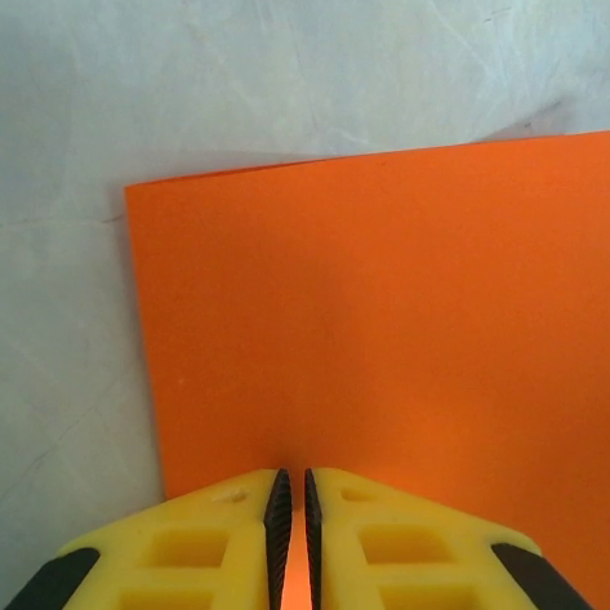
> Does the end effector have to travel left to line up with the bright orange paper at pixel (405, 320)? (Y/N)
N.
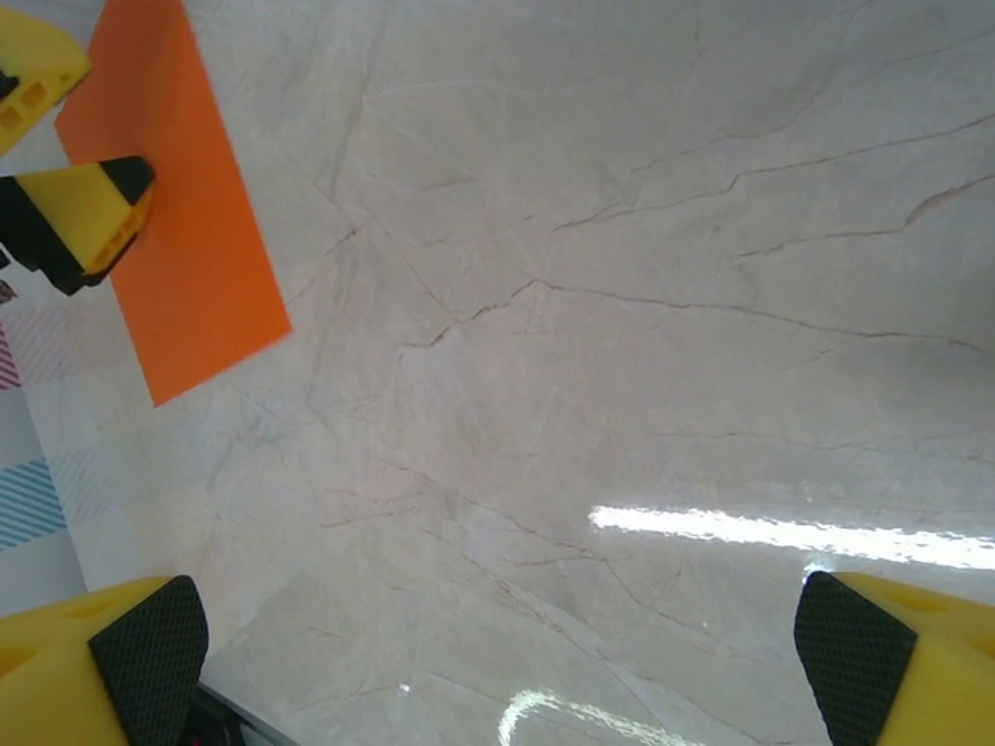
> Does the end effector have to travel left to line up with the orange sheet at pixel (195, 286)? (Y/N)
Y.
